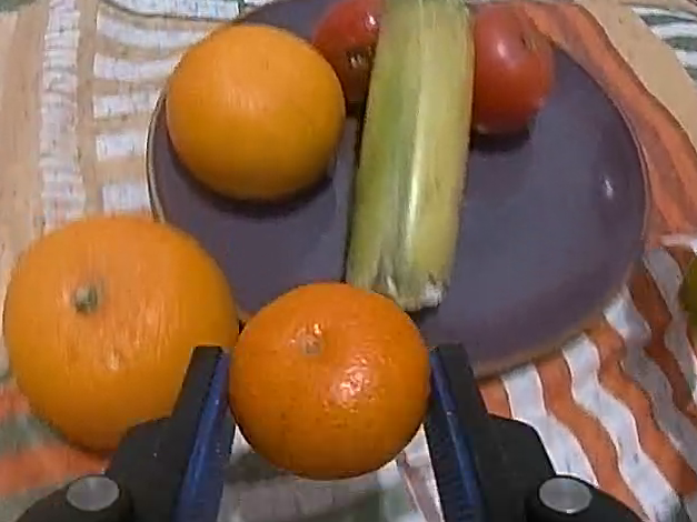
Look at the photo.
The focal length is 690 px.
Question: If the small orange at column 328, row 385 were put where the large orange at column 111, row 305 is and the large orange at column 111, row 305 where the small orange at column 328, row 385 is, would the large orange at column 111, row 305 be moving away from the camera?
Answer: No.

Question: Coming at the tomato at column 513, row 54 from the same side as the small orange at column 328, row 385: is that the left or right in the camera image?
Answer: Left.

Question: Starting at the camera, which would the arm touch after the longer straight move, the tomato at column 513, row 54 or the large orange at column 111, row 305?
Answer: The tomato.

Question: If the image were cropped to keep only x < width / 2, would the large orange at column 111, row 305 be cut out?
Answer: No.

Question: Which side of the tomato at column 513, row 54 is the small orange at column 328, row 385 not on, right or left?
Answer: Right.

